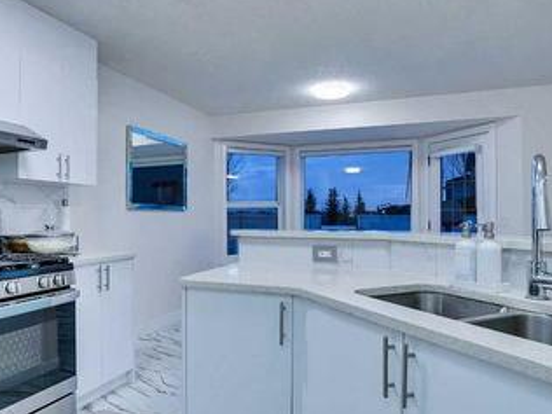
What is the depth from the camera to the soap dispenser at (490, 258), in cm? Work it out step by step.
Edges: (489, 221), (488, 286)
Real size across the line of sight ≈ 22.7 cm
Size in the image = √((489 - 488)² + (286 - 221)²) = 65 px
Focal length ≈ 430 px
Depth = focal length · real size / size in the image = 430 · 22.7 / 65 = 150.2 cm
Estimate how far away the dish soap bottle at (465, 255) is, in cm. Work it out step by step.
Edges: (465, 220), (465, 282)
Real size across the line of sight ≈ 22.6 cm
Size in the image = 282 - 220 = 62 px
Depth = focal length · real size / size in the image = 430 · 22.6 / 62 = 156.7 cm
